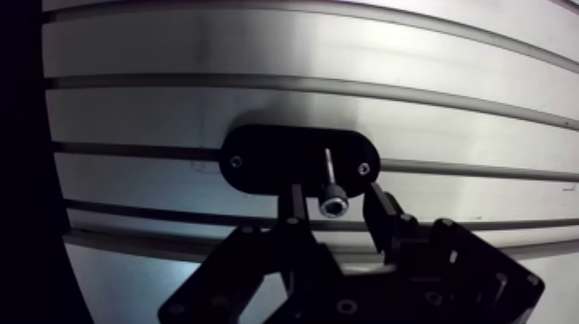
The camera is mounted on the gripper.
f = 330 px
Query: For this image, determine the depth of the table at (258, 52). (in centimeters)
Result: 19.3 cm
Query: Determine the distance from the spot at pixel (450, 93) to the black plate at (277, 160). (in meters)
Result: 0.127 m
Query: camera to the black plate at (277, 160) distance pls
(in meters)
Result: 0.207 m
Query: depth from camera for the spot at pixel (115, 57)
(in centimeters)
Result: 19.2 cm
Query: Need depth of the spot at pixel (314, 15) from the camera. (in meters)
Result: 0.184 m
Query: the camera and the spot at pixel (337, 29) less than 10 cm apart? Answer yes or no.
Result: no
